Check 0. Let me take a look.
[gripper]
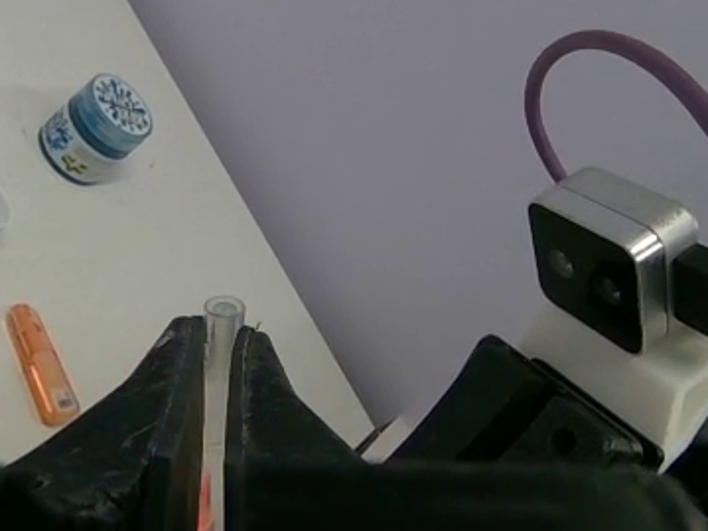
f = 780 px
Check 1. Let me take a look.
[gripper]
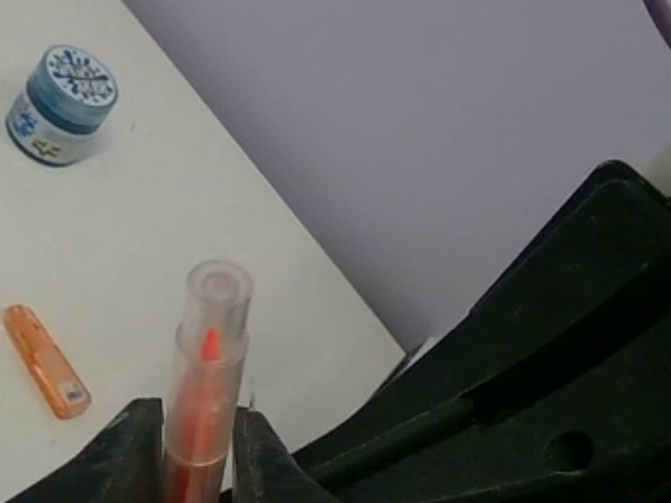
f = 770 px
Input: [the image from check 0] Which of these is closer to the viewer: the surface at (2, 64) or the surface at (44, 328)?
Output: The surface at (44, 328) is the nearer one.
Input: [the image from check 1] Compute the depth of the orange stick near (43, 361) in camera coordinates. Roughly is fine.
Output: The depth is 19 inches.
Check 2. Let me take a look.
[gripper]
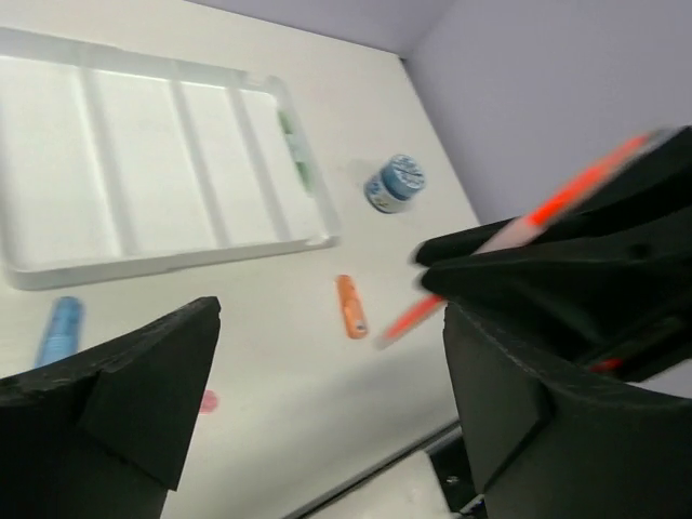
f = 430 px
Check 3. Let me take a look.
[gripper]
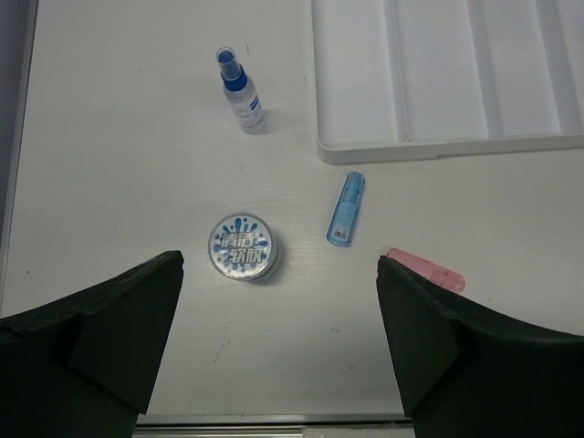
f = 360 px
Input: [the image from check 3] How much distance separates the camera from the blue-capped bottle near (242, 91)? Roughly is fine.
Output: About 14 inches from the camera.
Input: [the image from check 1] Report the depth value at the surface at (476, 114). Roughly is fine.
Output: Roughly 29 inches from the viewpoint.
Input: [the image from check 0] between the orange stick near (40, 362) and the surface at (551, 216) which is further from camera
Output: The orange stick near (40, 362) is the more distant one.
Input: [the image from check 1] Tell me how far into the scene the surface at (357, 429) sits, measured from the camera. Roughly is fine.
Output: The depth is 6 inches.
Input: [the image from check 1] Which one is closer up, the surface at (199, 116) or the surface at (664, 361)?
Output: That would be the surface at (664, 361).
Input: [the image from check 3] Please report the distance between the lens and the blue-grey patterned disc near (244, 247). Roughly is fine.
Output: That's 13 inches.
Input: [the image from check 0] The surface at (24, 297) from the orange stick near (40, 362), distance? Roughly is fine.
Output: My estimate is 2 inches.
